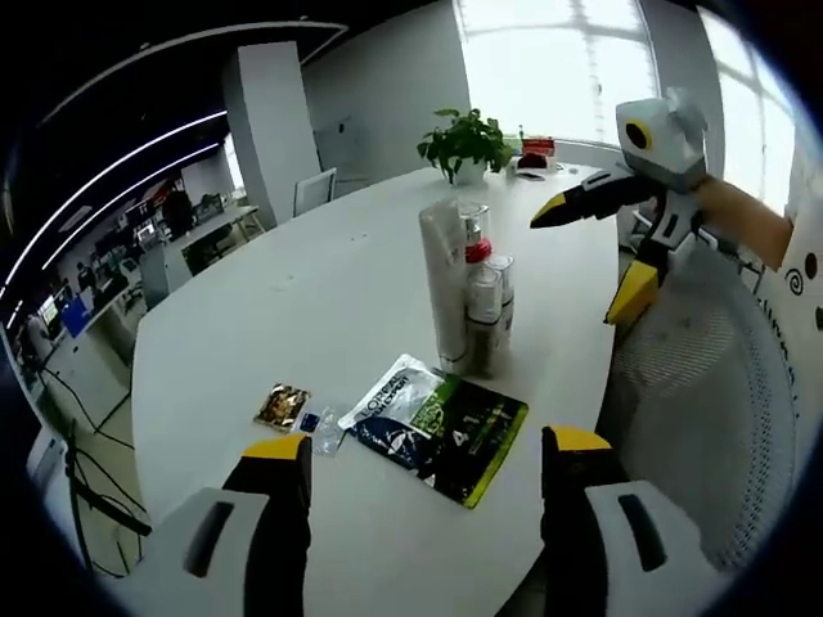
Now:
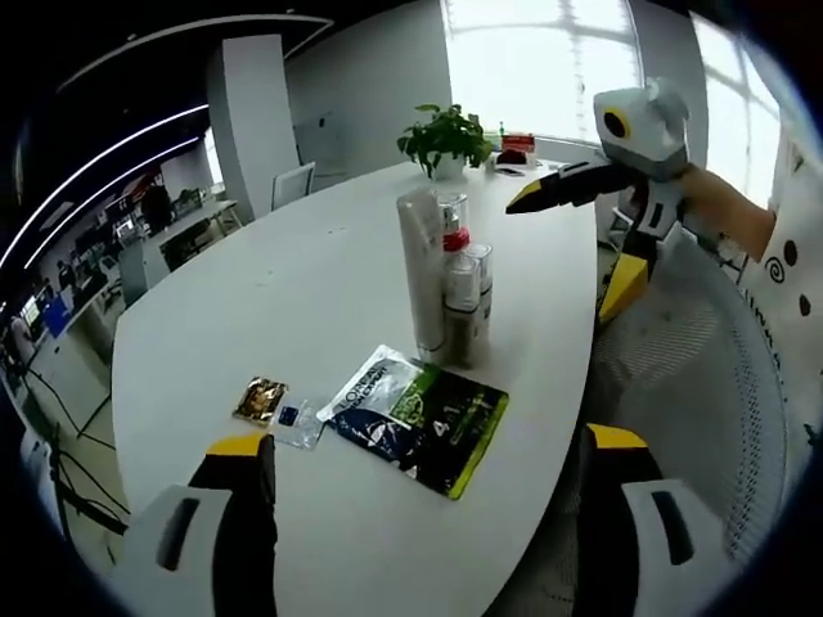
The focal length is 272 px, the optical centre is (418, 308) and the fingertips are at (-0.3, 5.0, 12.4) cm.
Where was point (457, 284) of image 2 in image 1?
[479, 296]
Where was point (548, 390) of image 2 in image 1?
[567, 400]
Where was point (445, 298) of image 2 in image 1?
[467, 310]
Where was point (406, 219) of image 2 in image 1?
[429, 232]
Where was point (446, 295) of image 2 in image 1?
[469, 306]
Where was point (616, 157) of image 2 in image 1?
[639, 168]
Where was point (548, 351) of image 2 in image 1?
[568, 361]
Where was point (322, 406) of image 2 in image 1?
[344, 414]
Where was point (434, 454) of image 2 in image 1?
[452, 463]
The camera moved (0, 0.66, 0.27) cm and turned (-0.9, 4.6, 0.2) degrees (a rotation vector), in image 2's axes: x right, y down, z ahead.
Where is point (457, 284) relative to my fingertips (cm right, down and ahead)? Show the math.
Same point in image 1: (479, 296)
Lens distortion: small
Without the rotation = (479, 296) rotated by (0.9, -4.6, -0.2) degrees = (456, 292)
Disparity in y = 292 - 284 = 8 px, too small to triangulate
Depth by eye ≈ 22.7 cm
Right of the camera = (x - centre x) · depth / focal length = (457 - 418) · 22.7 / 272 = 3.3 cm
Down from the camera = (y - centre y) · depth / focal length = (284 - 308) · 22.7 / 272 = -2.0 cm
Offset = (right, down, depth) - fingertips = (3.3, -2.0, 22.7) - (-0.3, 5.0, 12.4) = (3.6, -7.0, 10.3) cm
Between the fingers? no
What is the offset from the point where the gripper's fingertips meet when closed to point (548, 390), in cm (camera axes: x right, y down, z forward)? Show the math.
Same point in image 1: (567, 400)
Lens distortion: too large to triangulate
Depth by eye ≈ 24.9 cm
Right of the camera ≈ 13.5 cm
Down from the camera ≈ 8.5 cm
Offset = (right, down, depth) - fingertips = (13.5, 8.5, 24.9) - (-0.3, 5.0, 12.4) = (13.8, 3.5, 12.5) cm
Between the fingers? no
